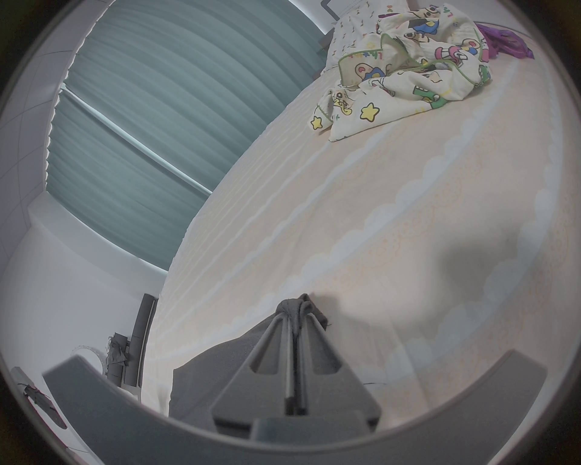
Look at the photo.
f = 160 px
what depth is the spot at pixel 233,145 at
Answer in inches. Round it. 49 inches.
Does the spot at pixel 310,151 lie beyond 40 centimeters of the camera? No.
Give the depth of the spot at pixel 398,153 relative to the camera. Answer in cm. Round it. 11 centimeters.
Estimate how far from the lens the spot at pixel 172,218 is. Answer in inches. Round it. 60 inches.
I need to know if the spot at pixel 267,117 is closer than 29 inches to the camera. No.
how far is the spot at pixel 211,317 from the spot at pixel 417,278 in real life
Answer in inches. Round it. 9 inches.
